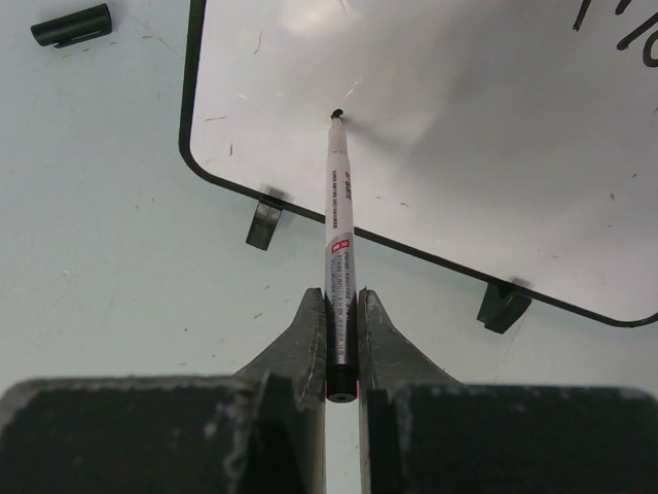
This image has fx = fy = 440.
1. Quick one: depth of the surface at 186,81? I need it in centimetres.
20.2 cm.
2. Quick one: depth of the surface at 519,160? I need it in centimetres.
19.9 cm.
3. Quick one: depth of the surface at 293,248? I need it in centimetres.
26.9 cm.
4. Quick one: depth of the surface at 401,268? I need it in centimetres.
27.6 cm.
